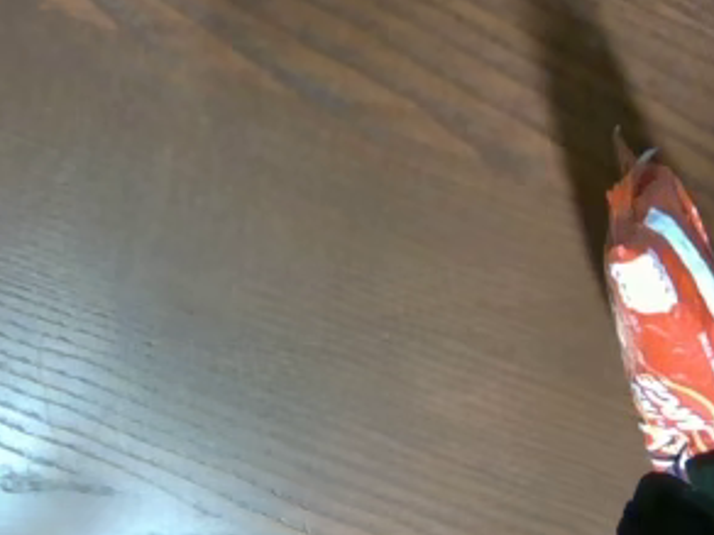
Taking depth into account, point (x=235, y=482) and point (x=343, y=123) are 16.1 cm apart.
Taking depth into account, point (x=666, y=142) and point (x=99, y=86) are 24.6 cm apart.
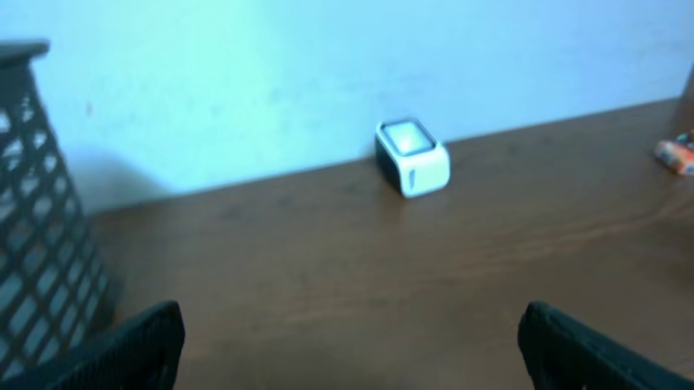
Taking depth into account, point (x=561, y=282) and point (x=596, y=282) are 3.9 cm apart.
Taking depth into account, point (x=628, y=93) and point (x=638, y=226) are 52.4 cm apart.
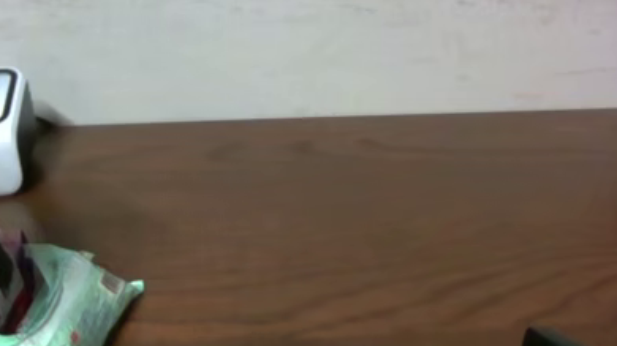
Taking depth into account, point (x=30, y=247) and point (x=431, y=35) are 46.9 cm apart.
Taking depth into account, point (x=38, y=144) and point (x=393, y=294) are 41.4 cm apart.
